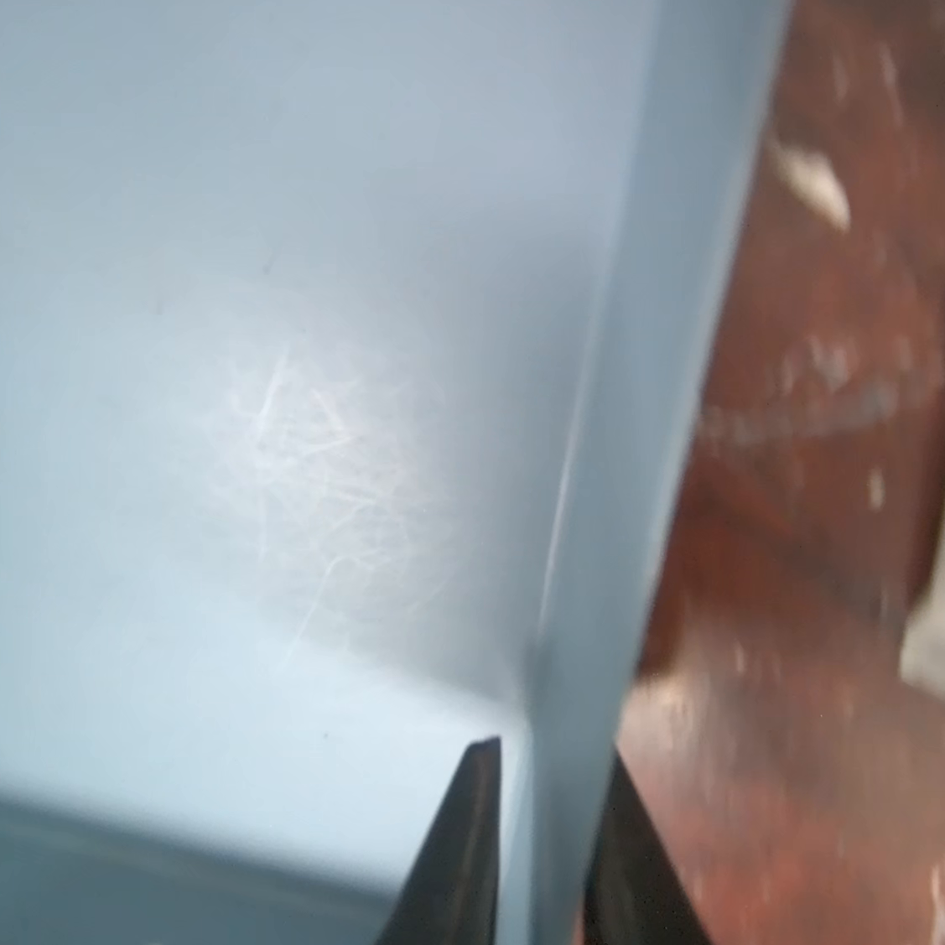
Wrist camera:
how far left or right do the fingers have to go to be in line with the shallow blue-grey plastic storage box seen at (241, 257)
Give it in centimeters.
Answer:
Something like 4.8 centimetres to the left.
How far up or down in the gripper frame must the TCP shift to be aligned with the shallow blue-grey plastic storage box in centimeters?
Answer:
Just 7.3 centimetres up.
After a 1 centimetre push forward along its pointing axis, is the end effector still shy of the shallow blue-grey plastic storage box? Yes or no?
Answer:
yes
